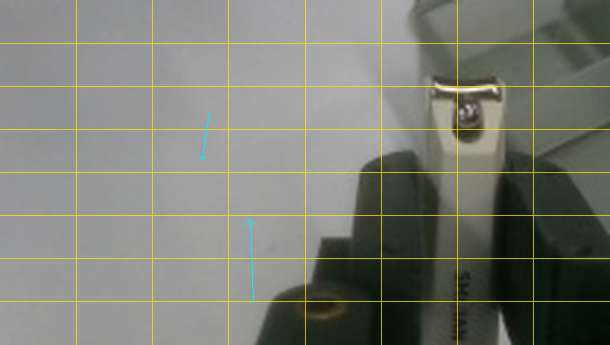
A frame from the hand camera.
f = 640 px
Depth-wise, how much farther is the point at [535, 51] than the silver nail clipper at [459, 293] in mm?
137 millimeters

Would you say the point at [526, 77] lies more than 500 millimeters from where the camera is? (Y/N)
N

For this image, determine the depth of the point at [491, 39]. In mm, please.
221 millimeters

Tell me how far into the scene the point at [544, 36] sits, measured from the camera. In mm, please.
226 millimeters

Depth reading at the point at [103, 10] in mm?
266 millimeters

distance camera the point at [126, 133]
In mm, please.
236 millimeters

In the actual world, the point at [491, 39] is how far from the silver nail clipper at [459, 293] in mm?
155 millimeters

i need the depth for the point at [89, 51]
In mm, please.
257 millimeters

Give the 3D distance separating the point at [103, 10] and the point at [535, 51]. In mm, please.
170 millimeters

